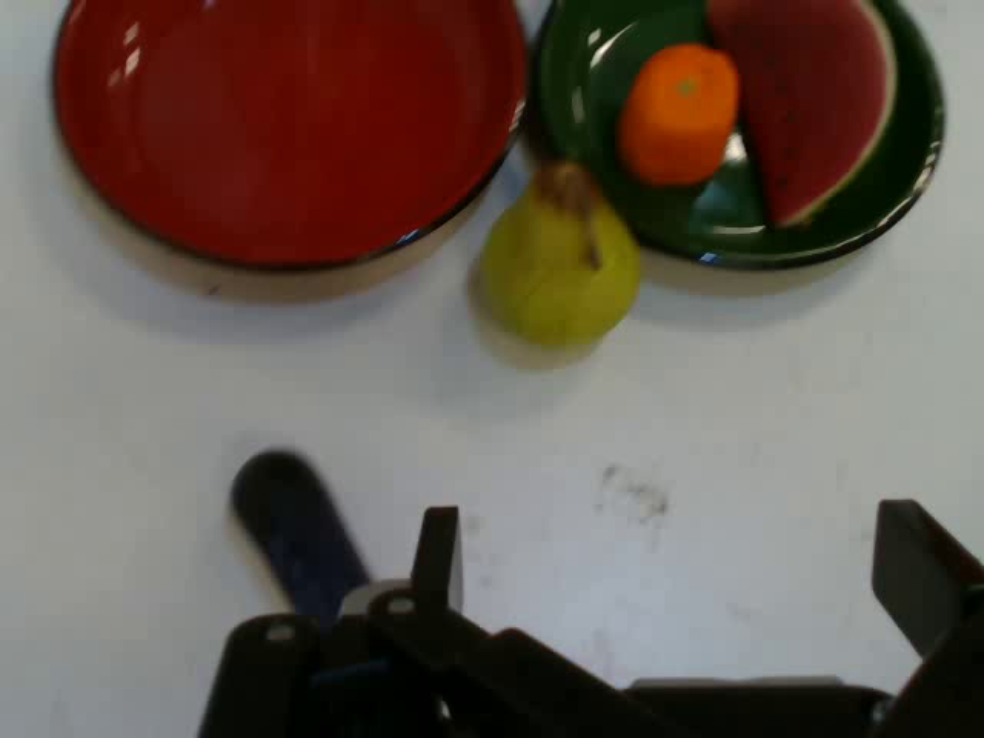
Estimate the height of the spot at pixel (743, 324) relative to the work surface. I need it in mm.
0 mm
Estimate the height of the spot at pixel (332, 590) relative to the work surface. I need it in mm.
29 mm
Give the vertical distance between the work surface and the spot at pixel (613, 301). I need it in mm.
52 mm
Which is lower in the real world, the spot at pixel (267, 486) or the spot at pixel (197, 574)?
the spot at pixel (197, 574)
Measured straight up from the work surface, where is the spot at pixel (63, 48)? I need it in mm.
41 mm
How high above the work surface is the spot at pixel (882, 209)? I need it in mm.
26 mm
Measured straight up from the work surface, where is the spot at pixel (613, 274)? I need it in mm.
61 mm
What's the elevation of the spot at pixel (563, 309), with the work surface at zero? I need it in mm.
53 mm
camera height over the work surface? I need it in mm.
438 mm
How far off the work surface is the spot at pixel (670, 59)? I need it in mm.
50 mm
